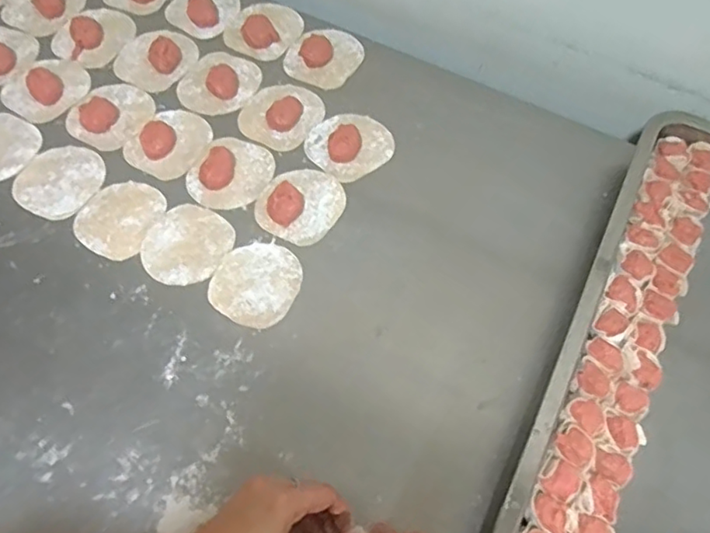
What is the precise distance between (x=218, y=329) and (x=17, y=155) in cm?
29.0

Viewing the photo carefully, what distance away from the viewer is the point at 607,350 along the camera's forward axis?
0.513 meters

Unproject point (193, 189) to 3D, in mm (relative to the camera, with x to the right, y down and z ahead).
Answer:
(-162, -76, 597)

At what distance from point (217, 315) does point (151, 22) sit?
367mm

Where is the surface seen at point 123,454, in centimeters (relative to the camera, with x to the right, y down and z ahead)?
(-19.0, 15.4, 49.0)

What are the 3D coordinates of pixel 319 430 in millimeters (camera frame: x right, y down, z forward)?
(-30, 139, 507)

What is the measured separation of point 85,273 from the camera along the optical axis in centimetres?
55.9

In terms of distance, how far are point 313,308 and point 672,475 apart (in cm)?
33.6

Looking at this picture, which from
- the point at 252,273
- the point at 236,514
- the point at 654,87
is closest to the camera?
the point at 236,514

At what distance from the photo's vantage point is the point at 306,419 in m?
0.509

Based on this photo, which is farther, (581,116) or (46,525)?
(581,116)

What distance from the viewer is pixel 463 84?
0.664m

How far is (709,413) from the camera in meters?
0.544

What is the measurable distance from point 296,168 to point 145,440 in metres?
0.293

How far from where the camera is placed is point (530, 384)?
1.716 feet

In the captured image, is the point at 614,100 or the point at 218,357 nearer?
the point at 218,357

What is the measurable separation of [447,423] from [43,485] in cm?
33.2

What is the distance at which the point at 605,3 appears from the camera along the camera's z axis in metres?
0.596

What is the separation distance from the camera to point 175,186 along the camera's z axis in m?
0.602

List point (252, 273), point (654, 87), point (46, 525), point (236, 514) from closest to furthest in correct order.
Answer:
point (236, 514) → point (46, 525) → point (252, 273) → point (654, 87)

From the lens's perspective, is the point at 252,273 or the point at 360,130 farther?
the point at 360,130

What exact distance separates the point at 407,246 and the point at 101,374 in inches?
11.77

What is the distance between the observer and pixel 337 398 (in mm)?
519
